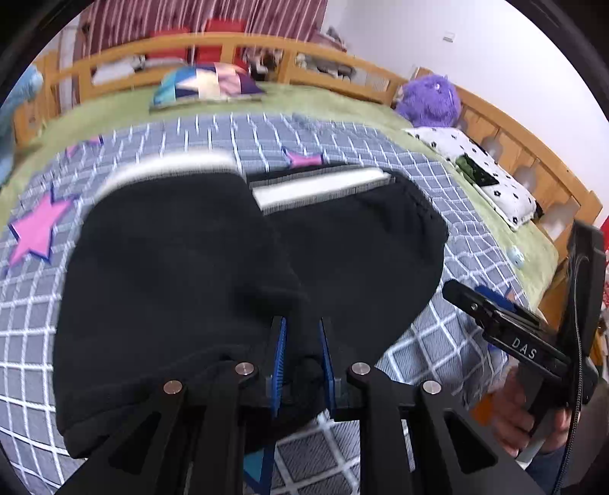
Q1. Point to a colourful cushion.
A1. column 206, row 86

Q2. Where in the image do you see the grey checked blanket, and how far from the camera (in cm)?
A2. column 449, row 343, 22.1 cm

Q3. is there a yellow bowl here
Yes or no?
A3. no

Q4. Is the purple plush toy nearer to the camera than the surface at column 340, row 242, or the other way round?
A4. surface at column 340, row 242

